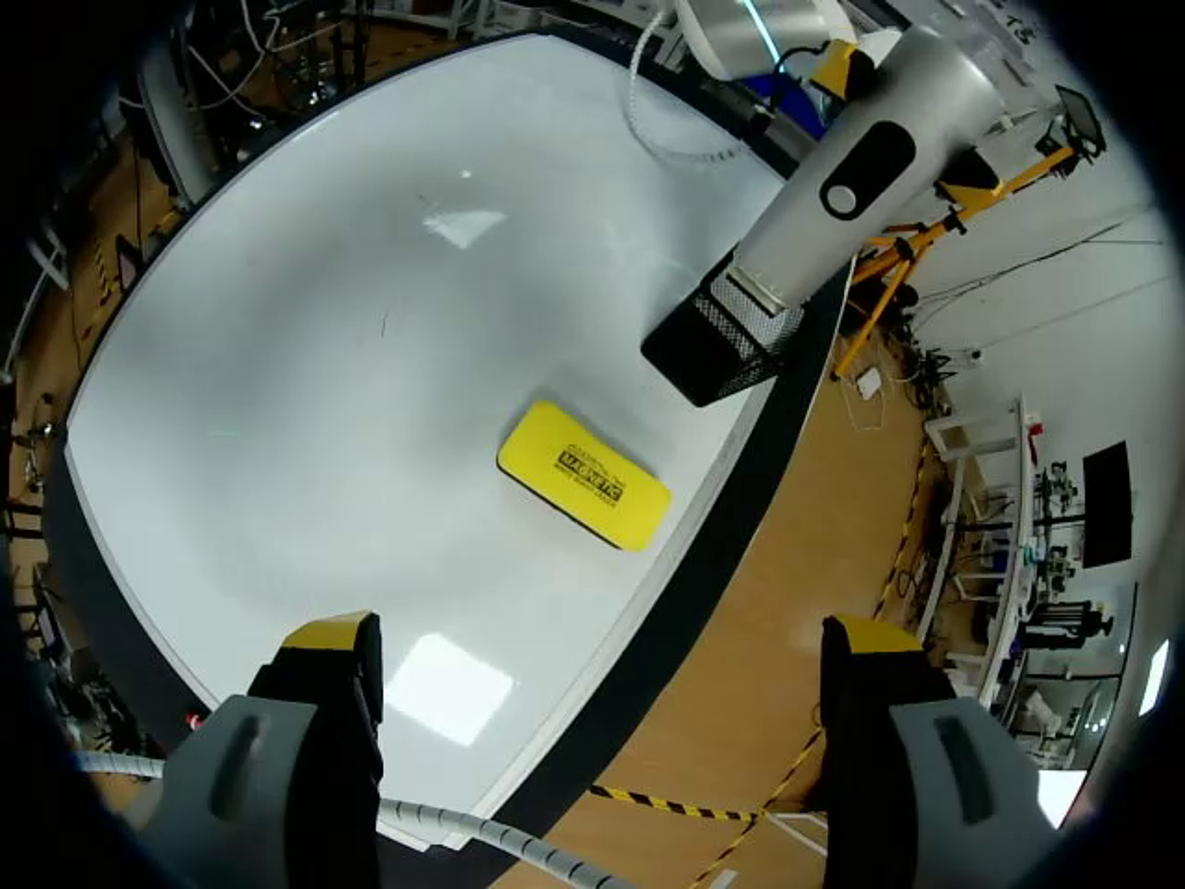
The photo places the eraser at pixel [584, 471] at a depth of 9 in.
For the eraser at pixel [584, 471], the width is 2 in.
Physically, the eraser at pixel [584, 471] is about 4 in in length.
